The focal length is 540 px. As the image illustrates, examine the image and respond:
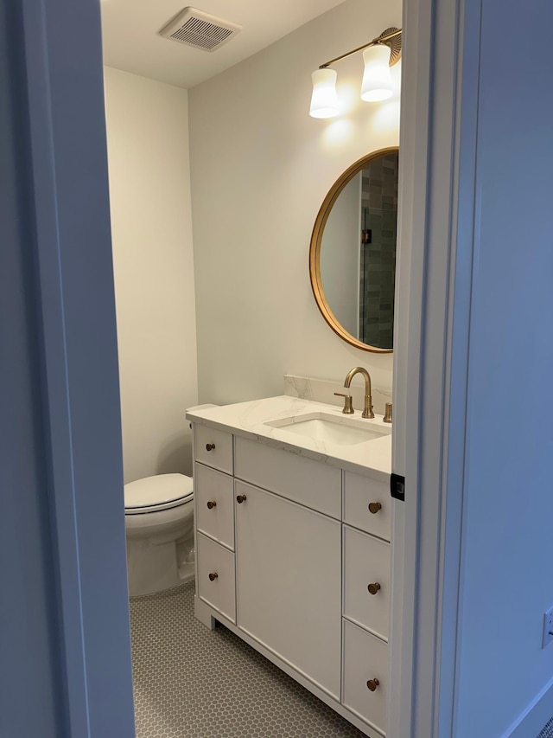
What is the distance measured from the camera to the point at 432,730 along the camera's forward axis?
3.97 ft

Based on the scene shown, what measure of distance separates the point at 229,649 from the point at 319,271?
1576 millimetres

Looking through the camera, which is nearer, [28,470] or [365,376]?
[28,470]

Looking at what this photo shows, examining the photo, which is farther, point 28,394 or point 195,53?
point 195,53

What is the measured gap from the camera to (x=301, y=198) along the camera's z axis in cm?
238

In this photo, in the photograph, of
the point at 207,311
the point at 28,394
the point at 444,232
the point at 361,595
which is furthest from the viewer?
the point at 207,311

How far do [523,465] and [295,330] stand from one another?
4.25ft

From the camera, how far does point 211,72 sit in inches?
107

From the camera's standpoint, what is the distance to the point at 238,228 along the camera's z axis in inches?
107

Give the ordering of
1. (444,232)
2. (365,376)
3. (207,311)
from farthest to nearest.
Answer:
1. (207,311)
2. (365,376)
3. (444,232)

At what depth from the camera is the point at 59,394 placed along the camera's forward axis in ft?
1.78

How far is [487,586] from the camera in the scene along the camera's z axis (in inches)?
51.9

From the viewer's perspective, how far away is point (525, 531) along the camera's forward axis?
1.46 meters

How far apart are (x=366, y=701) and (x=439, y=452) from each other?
937 millimetres

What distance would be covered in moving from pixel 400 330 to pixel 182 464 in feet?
7.28

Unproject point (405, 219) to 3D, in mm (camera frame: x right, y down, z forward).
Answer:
(269, -311, 1124)

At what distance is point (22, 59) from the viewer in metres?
0.49

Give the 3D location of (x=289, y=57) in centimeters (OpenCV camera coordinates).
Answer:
(5, -136, 236)

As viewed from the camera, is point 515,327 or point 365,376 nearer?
point 515,327

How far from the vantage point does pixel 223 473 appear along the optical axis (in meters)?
2.04

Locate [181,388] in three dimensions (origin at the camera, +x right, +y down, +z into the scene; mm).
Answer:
(-545, 109, 3107)

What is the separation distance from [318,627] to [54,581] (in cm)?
136

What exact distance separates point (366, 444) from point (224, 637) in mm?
1079
